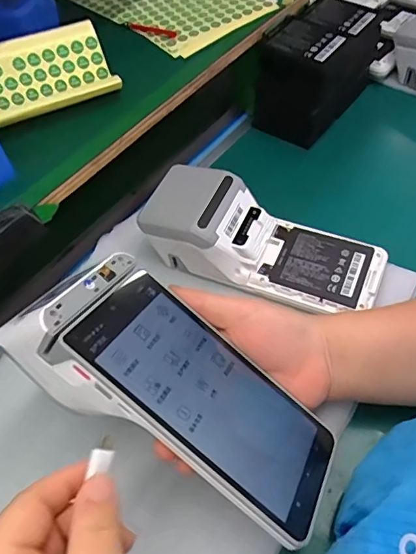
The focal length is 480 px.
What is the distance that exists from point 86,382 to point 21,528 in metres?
0.073

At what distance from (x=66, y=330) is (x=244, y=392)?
0.111 meters

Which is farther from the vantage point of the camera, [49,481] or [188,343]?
[188,343]

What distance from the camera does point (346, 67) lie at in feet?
1.590

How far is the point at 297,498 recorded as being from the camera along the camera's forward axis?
0.264m

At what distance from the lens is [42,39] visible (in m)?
0.397

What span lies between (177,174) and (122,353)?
0.204 metres

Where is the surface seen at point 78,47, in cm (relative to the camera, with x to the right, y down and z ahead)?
(-10.7, -19.1, 40.3)

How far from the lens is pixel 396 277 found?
1.334ft

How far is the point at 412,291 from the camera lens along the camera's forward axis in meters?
0.405

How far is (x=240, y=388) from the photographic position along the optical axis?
0.948ft

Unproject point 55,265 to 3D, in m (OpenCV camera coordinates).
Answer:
(-0.148, -0.012, 0.475)

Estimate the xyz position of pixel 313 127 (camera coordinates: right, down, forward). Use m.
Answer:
(0.110, -0.157, 0.492)

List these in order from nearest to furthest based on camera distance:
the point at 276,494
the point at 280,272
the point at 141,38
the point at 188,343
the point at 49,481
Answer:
the point at 49,481
the point at 276,494
the point at 188,343
the point at 280,272
the point at 141,38

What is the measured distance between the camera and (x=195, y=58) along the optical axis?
1.470ft

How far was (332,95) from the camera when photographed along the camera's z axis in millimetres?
490

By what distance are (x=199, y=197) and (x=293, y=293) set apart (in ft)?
0.363

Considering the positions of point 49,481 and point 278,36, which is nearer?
point 49,481

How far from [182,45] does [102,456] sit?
0.371 m

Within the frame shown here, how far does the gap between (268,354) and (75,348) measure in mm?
122

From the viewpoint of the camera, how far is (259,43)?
1.488 feet

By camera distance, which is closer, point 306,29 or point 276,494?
point 276,494

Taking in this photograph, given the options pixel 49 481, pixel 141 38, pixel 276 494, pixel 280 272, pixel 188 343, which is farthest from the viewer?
pixel 141 38
